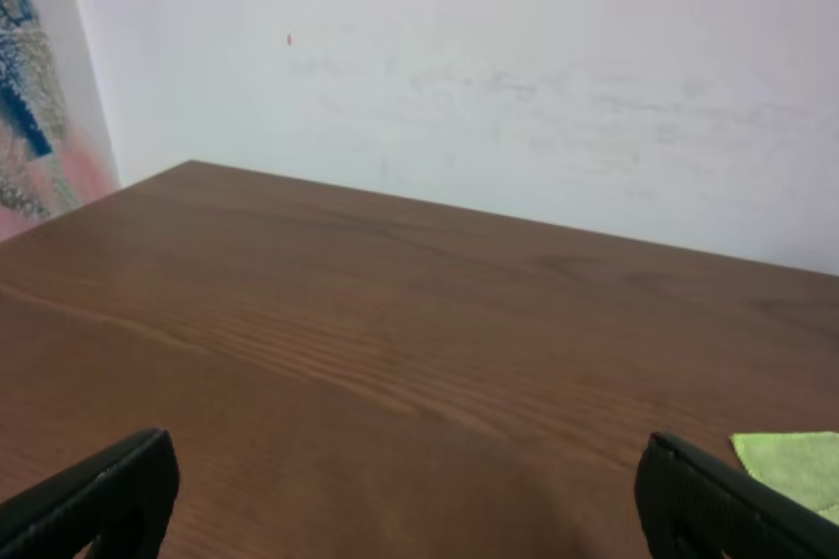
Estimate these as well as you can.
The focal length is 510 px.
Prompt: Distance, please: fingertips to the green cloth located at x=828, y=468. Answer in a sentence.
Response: The fingertips are 0.349 metres from the green cloth.

